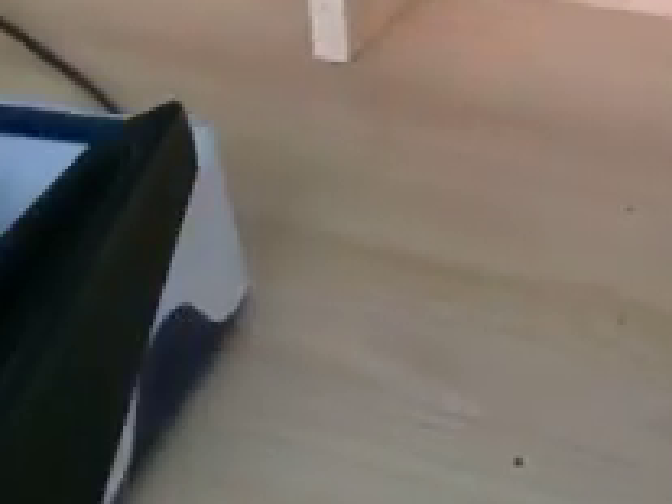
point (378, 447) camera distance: 32 cm
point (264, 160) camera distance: 44 cm
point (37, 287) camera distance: 10 cm
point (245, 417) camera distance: 34 cm
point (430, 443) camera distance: 32 cm
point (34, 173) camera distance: 34 cm
